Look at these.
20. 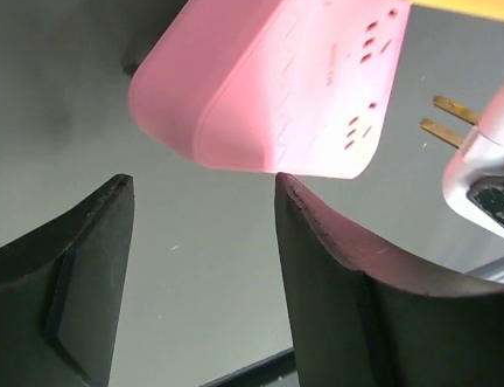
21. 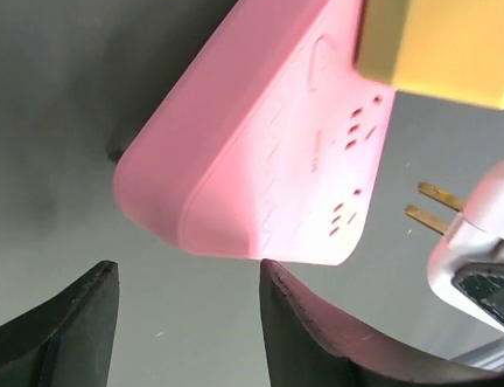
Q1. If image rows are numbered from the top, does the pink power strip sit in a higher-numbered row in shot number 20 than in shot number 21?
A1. no

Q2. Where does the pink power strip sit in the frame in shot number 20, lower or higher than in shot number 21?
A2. higher

